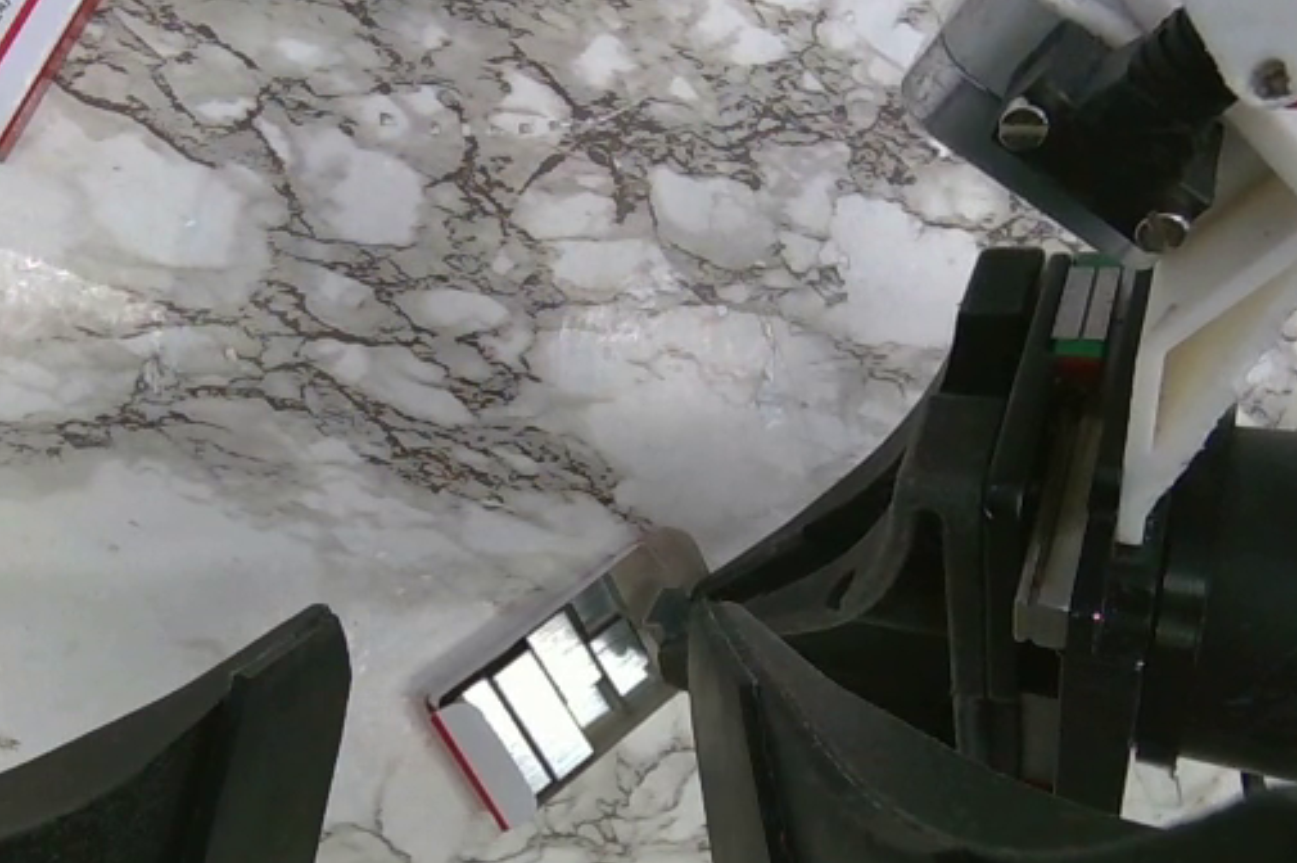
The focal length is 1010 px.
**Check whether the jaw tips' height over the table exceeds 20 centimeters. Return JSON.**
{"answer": false}

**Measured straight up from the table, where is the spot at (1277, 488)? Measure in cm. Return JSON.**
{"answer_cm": 14.1}

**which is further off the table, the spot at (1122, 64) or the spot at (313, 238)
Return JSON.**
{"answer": "spot at (1122, 64)"}

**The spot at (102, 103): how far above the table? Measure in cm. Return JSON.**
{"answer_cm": 0.0}

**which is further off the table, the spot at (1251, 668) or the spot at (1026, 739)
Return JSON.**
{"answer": "spot at (1251, 668)"}

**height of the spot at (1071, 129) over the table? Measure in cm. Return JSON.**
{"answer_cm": 15.0}

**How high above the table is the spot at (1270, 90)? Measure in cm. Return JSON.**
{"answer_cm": 16.7}

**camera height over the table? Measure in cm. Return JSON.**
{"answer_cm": 22.9}

